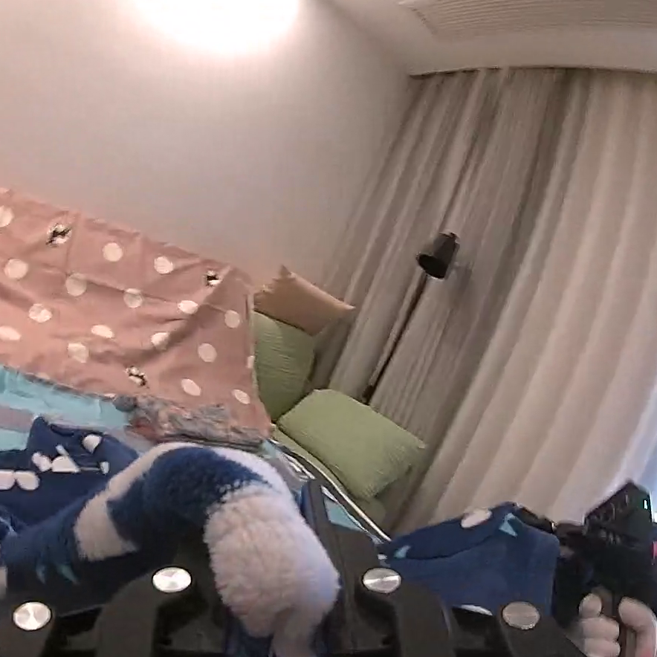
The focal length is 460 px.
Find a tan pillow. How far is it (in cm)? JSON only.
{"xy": [290, 299], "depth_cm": 186.1}
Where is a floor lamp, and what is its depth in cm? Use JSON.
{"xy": [438, 256], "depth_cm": 147.7}
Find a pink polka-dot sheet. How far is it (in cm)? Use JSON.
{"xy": [70, 299], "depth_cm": 130.2}
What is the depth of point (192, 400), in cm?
137.7
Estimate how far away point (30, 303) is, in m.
1.17
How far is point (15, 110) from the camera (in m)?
1.18
